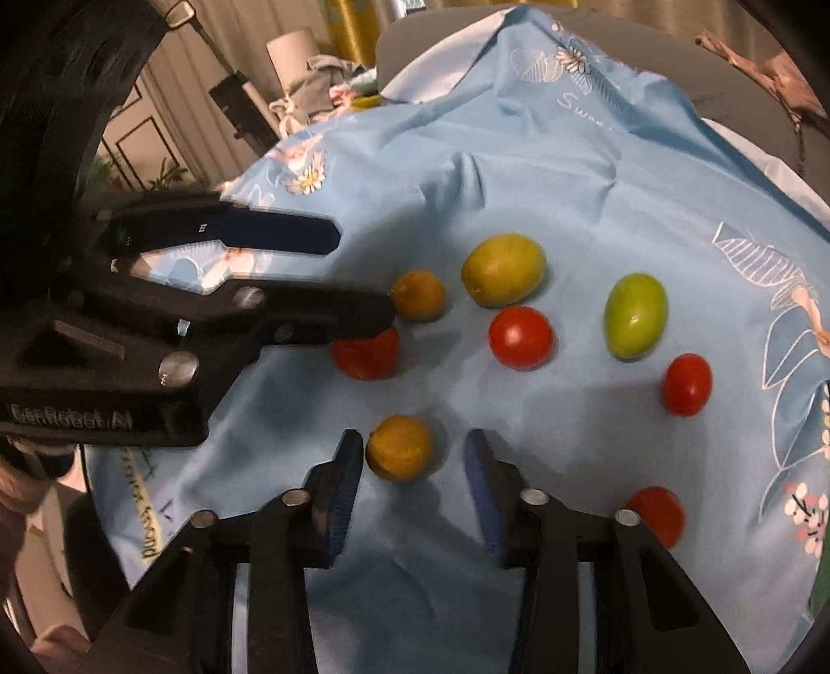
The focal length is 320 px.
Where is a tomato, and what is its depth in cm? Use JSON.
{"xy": [523, 340], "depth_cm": 12.7}
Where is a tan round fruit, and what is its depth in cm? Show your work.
Location: (399, 448)
Opposite edges: (367, 448), (433, 448)
Apparent span = 433 - 367 = 66 px
Real span ≈ 2.4 cm
Depth = focal length * real span / apparent span = 320 * 2.4 / 66 = 11.6 cm
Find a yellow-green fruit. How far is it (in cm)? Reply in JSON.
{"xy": [502, 270], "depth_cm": 14.1}
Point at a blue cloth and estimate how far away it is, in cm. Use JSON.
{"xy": [569, 148], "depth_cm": 19.8}
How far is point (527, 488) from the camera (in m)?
0.08
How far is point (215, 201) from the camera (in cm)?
9.9
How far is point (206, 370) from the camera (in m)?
0.05
